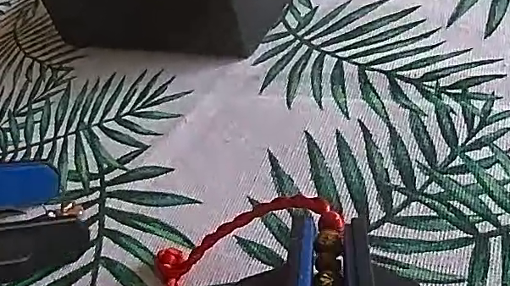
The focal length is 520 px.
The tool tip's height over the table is two centimetres.
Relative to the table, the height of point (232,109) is zero centimetres.
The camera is thirteen centimetres above the table.
